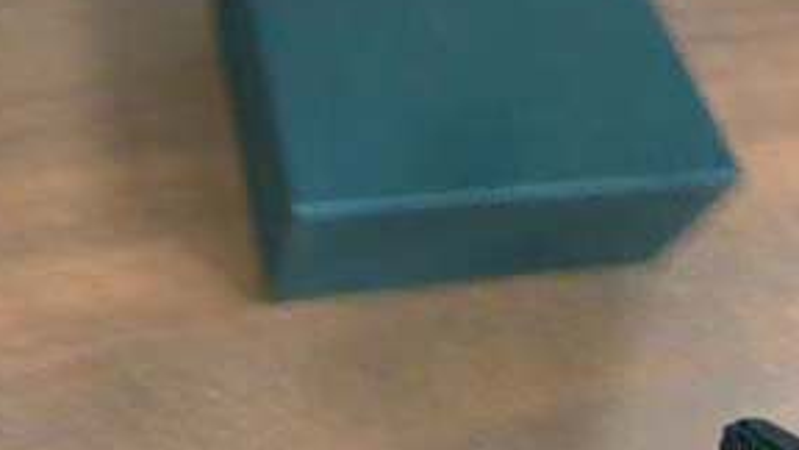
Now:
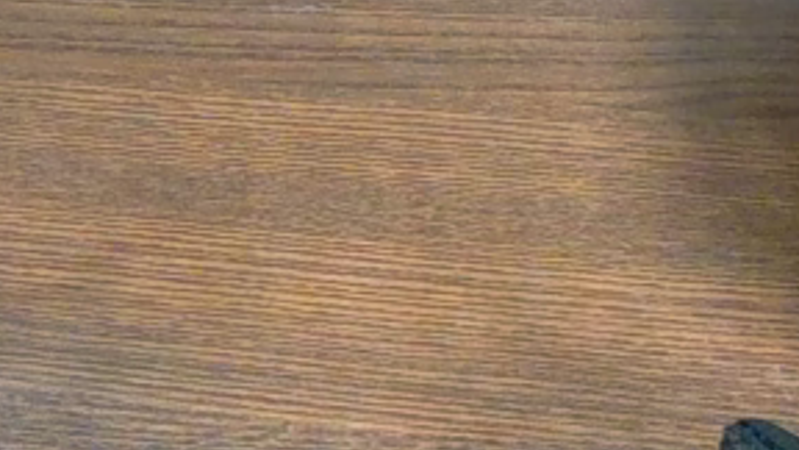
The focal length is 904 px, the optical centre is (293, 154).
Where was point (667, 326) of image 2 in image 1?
[111, 280]
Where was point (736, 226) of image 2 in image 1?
[148, 214]
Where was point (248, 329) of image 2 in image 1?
out of view
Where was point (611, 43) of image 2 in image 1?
[69, 113]
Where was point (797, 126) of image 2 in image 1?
[181, 145]
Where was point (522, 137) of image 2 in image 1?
[19, 188]
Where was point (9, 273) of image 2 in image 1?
out of view
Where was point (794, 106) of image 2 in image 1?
[179, 133]
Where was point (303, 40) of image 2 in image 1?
out of view
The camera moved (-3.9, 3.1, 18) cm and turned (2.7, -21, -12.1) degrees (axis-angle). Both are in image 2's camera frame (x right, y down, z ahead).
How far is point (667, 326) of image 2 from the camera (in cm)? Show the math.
Match in image 1: (111, 280)
Lens distortion: small
Corrected for the turn = (111, 280) rotated by (-2.7, 21, 12.1) degrees = (417, 316)
Shift in x = 417 - 667 = -250 px
Pixels from centre = 417 - 293 = 124 px
Depth = (focal length * move right - pixels from centre * move ahead) / shift = (904 * (-3.9) - 124 * 18) / (-250) = (-3525.6 - 2232) / (-250) = -5757.6 / (-250) = 23.0 cm
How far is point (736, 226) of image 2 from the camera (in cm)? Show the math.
Match in image 1: (148, 214)
Lens distortion: small
Corrected for the turn = (148, 214) rotated by (-2.7, 21, 12.1) degrees = (467, 261)
Shift in x = 467 - 736 = -269 px
Pixels from centre = 467 - 293 = 174 px
Depth = (focal length * move right - pixels from centre * move ahead) / shift = (904 * (-3.9) - 174 * 18) / (-269) = (-3525.6 - 3132) / (-269) = -6657.6 / (-269) = 24.7 cm
